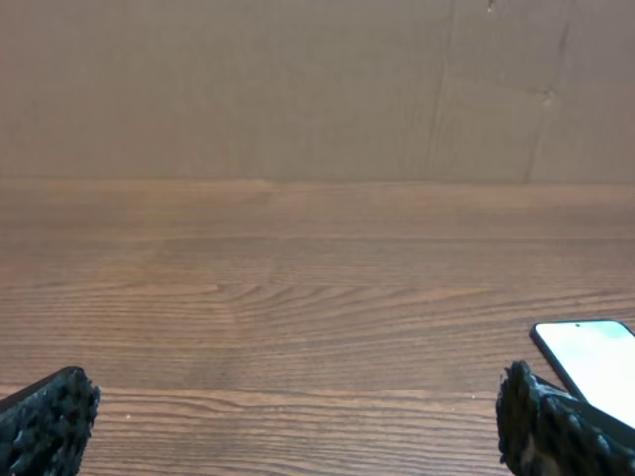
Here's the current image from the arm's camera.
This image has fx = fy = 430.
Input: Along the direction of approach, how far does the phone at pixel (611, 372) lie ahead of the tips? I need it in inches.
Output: 6.3in forward.
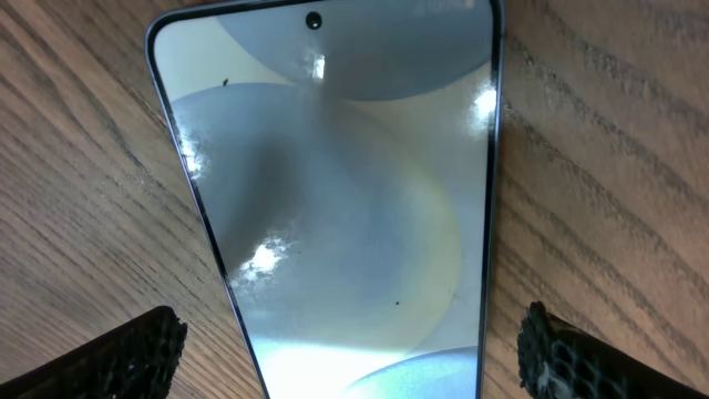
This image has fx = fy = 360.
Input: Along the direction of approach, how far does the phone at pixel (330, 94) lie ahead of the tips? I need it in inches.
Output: 0.3in forward.
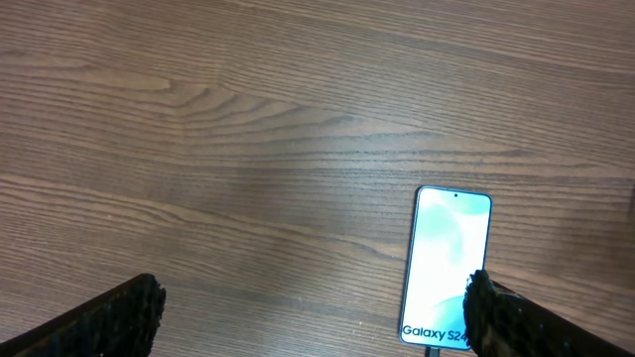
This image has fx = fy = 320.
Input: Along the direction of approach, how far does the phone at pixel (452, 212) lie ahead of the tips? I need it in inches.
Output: 8.0in forward.
